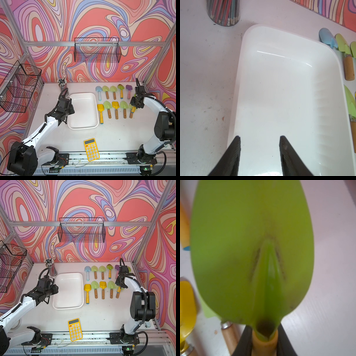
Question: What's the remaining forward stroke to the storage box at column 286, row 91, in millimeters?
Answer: Approx. 161 mm.

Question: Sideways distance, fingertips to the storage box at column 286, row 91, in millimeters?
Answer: 69 mm to the right.

